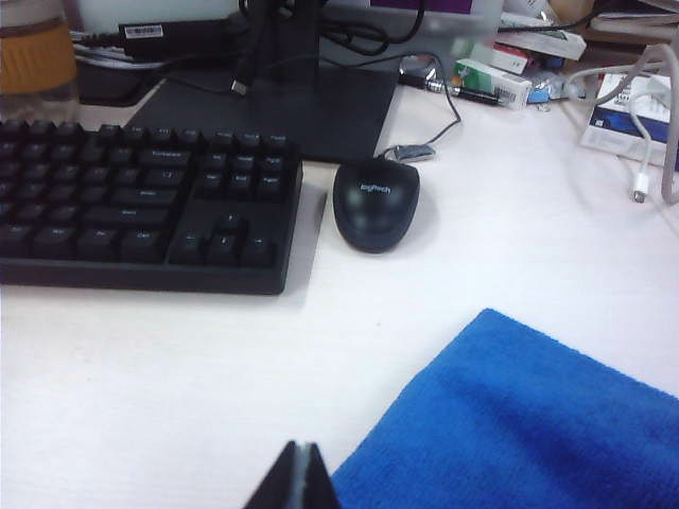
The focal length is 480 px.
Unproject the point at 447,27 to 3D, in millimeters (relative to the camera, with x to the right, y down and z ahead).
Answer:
(111, -258, 546)

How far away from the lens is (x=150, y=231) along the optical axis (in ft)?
0.931

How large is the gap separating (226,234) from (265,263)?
32 mm

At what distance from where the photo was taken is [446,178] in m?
0.408

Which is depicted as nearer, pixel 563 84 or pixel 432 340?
pixel 432 340

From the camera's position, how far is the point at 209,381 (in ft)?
0.792

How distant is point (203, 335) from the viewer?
0.264 m

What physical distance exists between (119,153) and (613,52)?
0.607m

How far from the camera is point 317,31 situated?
49.7cm

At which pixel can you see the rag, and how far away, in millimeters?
(519, 425), 199 millimeters

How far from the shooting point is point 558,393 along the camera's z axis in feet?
0.688

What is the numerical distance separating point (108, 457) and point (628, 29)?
695mm

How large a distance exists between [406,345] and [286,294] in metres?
0.078

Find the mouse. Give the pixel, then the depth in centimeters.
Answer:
[376, 204], 31.8 centimeters

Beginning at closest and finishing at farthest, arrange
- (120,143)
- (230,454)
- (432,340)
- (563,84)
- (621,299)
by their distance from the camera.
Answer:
1. (230,454)
2. (432,340)
3. (621,299)
4. (120,143)
5. (563,84)

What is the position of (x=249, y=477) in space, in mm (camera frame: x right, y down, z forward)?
(-42, 95, 206)

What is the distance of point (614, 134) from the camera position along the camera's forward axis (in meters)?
0.446

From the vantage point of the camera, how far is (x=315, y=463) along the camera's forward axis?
0.287ft

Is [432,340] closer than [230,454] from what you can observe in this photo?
No
